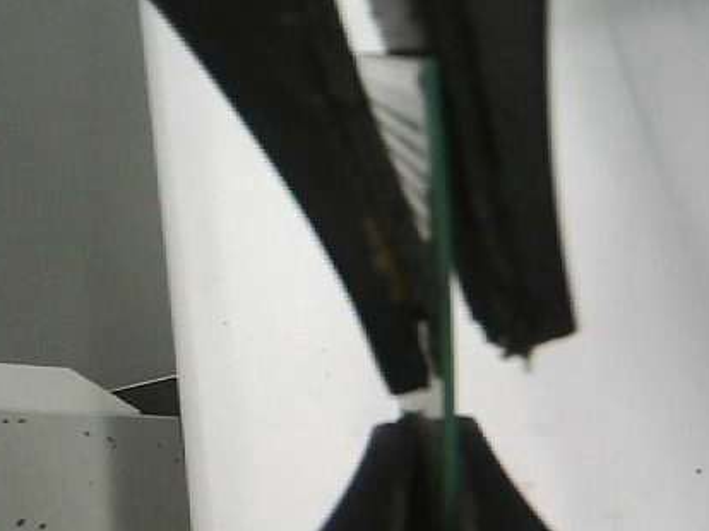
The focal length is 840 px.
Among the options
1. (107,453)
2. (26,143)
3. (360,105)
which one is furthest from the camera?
(26,143)

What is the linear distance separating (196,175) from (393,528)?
0.266m

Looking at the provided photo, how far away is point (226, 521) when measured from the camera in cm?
28.3

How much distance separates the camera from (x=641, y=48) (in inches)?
13.07

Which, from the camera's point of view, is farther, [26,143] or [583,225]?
[26,143]

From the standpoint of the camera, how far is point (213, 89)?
35.0 cm

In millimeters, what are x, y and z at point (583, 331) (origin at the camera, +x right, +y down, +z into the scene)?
(80, 23, 291)

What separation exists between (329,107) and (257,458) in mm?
227

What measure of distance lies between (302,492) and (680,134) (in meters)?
0.192

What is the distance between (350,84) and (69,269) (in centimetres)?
113.9

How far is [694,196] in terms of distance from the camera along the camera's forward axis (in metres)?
0.305

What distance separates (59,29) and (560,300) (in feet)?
4.526

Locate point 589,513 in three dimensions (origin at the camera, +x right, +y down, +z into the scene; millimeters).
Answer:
(76, 79, 269)

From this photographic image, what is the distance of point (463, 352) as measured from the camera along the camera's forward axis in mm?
295

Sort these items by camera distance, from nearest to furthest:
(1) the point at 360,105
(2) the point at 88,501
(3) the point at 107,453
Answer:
(1) the point at 360,105 → (2) the point at 88,501 → (3) the point at 107,453

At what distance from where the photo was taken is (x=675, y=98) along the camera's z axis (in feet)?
1.055

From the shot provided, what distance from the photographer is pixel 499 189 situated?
0.084 meters

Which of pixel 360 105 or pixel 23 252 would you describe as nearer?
pixel 360 105

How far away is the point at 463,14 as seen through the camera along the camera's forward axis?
0.078m

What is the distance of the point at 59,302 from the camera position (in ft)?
3.721

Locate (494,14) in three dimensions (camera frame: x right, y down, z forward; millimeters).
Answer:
(13, -23, 78)

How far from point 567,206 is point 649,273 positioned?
39 mm

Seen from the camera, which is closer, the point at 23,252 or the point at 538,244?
the point at 538,244
